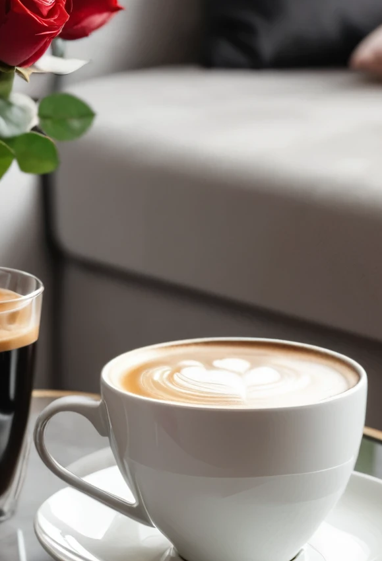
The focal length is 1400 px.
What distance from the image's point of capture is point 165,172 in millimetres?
1658

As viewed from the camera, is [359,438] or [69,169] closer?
[359,438]

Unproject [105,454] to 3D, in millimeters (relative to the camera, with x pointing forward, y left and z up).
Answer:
(840, 51, -103)

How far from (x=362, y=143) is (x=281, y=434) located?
0.99 metres

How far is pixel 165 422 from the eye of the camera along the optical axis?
2.15ft

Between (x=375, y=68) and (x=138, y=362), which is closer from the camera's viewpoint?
(x=138, y=362)

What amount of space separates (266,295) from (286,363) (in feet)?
2.71

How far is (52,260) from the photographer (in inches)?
73.9

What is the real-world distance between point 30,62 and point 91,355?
3.66ft

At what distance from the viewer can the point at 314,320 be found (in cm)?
152

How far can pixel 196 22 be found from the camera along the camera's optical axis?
220 cm

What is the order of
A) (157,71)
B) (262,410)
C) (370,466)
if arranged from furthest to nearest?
(157,71)
(370,466)
(262,410)

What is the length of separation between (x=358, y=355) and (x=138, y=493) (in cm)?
84

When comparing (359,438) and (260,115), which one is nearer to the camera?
(359,438)

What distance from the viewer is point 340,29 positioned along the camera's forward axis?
204 centimetres

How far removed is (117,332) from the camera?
70.2 inches

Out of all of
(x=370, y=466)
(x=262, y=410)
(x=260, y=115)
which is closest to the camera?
(x=262, y=410)

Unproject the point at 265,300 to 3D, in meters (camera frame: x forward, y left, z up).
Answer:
(1.56, -0.08, -0.02)

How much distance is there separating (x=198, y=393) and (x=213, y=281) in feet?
3.06

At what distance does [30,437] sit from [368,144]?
81 cm

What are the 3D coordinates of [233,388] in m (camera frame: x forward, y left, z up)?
(0.69, -0.02, -0.05)

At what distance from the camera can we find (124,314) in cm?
177

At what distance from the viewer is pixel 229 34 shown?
2.06 m
